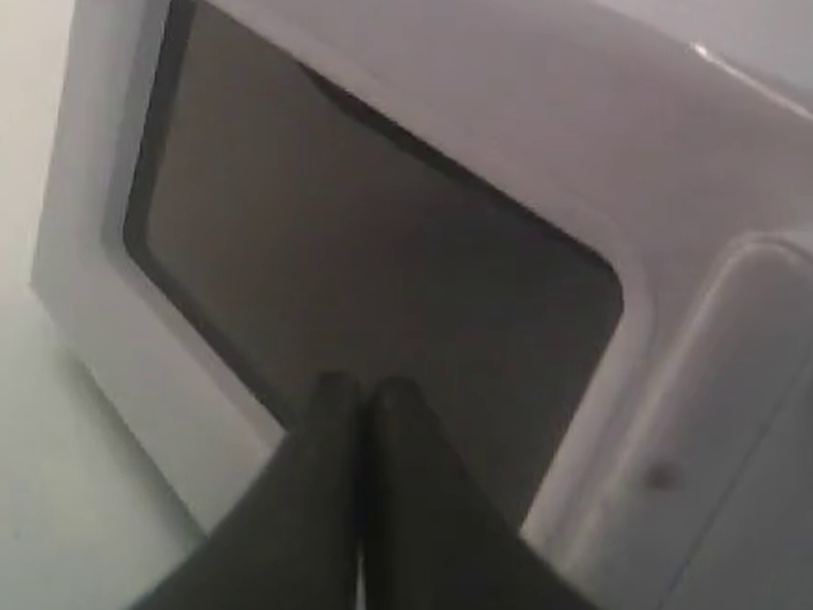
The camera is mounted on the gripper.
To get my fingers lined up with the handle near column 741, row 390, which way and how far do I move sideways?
right: 6.7 centimetres
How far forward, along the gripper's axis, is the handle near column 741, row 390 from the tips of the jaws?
3.8 centimetres
